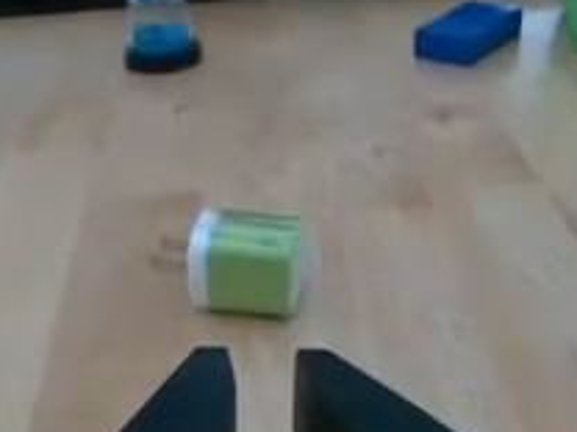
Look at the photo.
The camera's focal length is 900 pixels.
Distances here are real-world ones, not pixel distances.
Distance, the spot at pixel x=461, y=355 to the spot at pixel x=198, y=181?
I get 5.9 inches.

What's the camera's distance to the spot at pixel x=461, y=355?
11.1 inches or so.

The spot at pixel x=298, y=231 is how far from the camera?
11.8 inches or so.

distance from camera to the spot at pixel x=289, y=222?
Its depth is about 11.8 inches.

please estimate depth for the spot at pixel x=198, y=181
It's 15.2 inches away.

closer to camera: the spot at pixel x=389, y=123 or the spot at pixel x=481, y=297?
The spot at pixel x=481, y=297.

How far apart are the spot at pixel x=298, y=231 and the spot at pixel x=481, y=297 in real space, point to point?
Approximately 2.6 inches.

How far does the spot at pixel x=509, y=267 lie from the point of view of this shot?
The depth is 12.8 inches.

